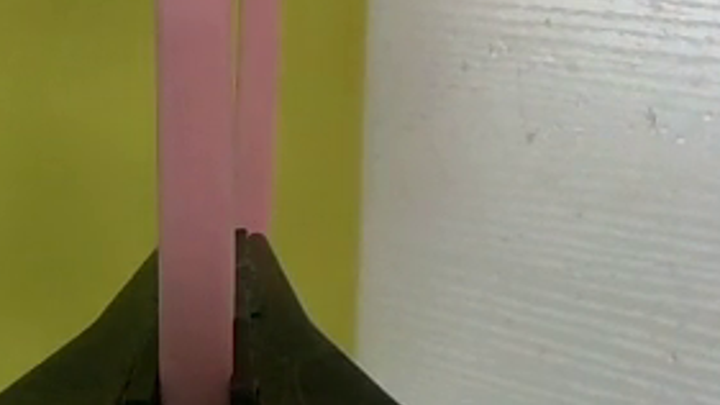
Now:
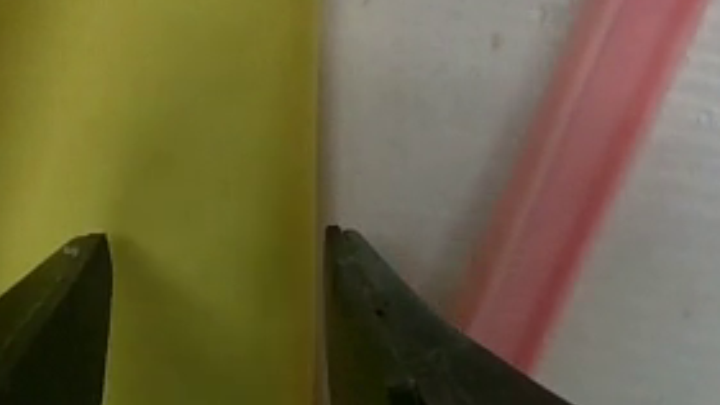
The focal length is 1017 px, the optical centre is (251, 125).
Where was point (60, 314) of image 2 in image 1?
on the gripper
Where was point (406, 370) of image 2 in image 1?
on the gripper
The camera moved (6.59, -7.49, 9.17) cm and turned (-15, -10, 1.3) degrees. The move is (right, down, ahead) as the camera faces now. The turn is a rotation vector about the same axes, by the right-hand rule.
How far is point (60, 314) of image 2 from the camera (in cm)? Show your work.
In image 1: it moves with the camera, so can't triangulate
Depth ≈ 11.2 cm
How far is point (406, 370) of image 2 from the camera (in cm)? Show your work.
In image 1: it moves with the camera, so can't triangulate
Depth ≈ 9.2 cm
